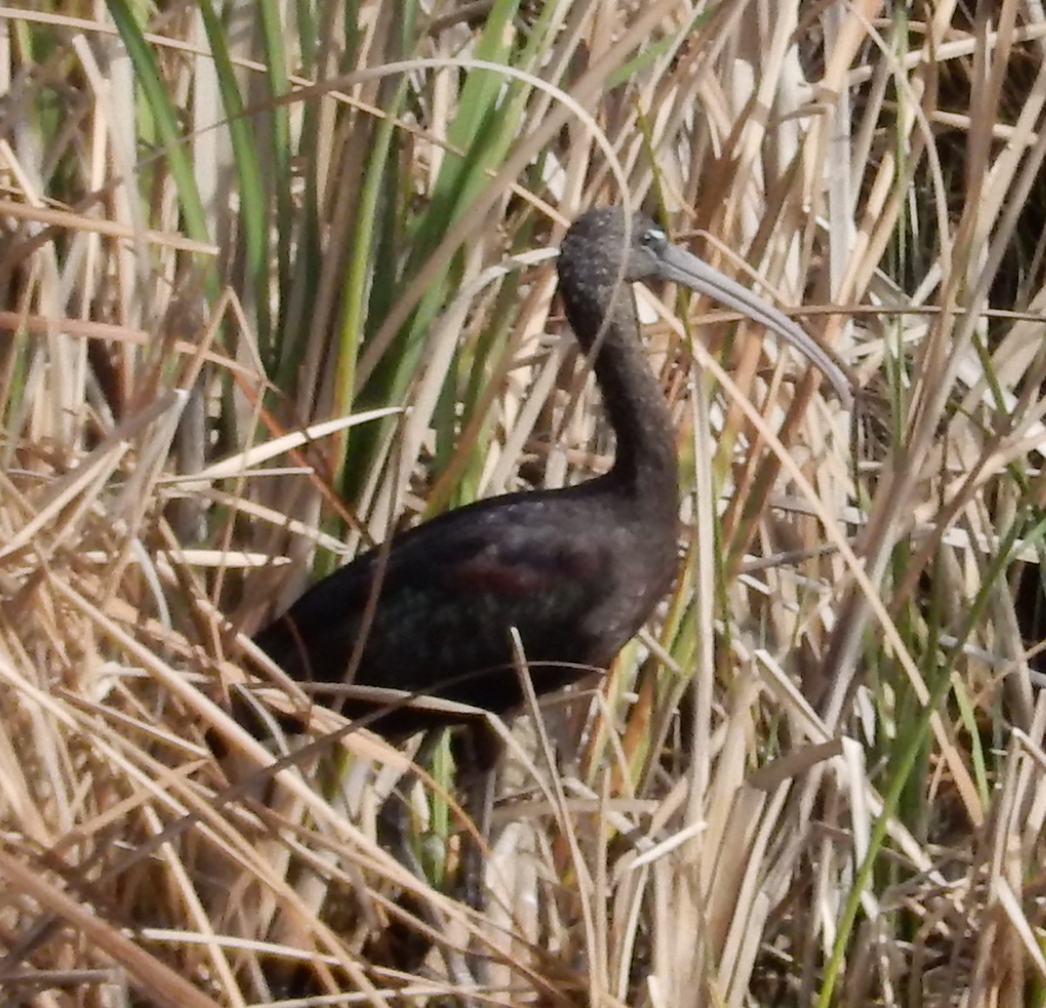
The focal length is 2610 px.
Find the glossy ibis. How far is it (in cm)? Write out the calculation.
Pixel: (532, 534)
Endpoints: (372, 727), (728, 280)
Span in pixels = sqrt((728 - 372)**2 + (727 - 280)**2) = 571 px
Actual span ~ 31.0 cm
Distance = focal length * actual span / span in pixels = 2610 * 31.0 / 571 = 141.7 cm
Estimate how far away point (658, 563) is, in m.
1.412
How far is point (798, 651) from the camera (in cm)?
149.3
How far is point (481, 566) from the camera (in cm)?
140.8
